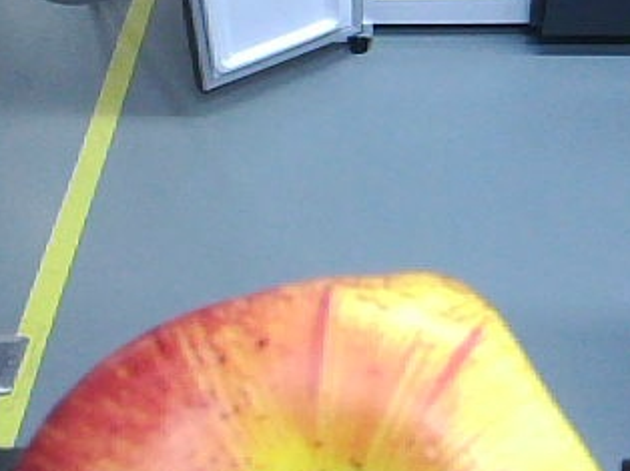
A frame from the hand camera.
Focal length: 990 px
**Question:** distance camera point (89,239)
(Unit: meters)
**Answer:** 1.792m

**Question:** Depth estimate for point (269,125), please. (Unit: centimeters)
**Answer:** 200.0cm

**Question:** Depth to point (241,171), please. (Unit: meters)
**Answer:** 1.901m

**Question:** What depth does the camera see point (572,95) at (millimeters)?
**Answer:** 2016mm

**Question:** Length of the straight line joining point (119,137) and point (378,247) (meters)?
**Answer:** 0.604m

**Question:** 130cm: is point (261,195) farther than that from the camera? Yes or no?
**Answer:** yes

